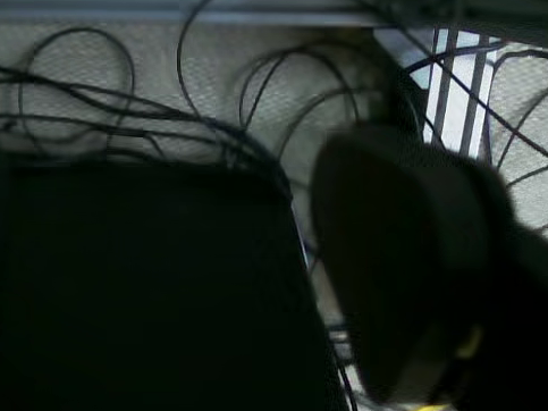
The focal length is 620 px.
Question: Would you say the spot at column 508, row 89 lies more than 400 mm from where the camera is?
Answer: Yes

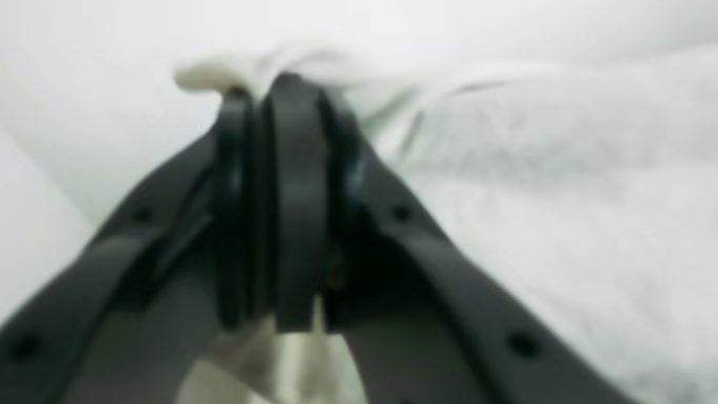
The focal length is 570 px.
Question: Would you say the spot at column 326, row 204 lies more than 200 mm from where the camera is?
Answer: No

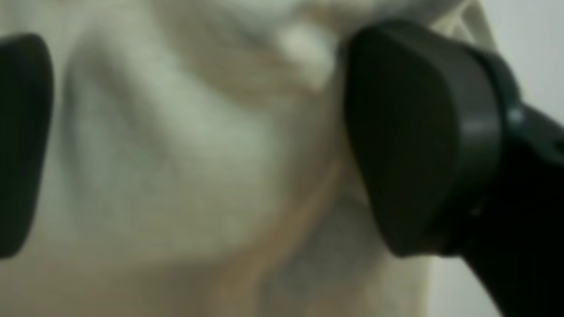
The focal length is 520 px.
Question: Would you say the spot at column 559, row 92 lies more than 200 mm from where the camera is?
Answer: No

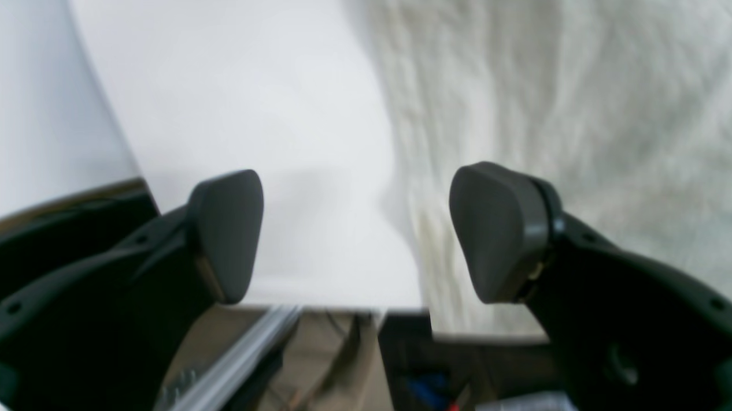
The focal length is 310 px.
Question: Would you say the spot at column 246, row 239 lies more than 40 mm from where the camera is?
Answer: Yes

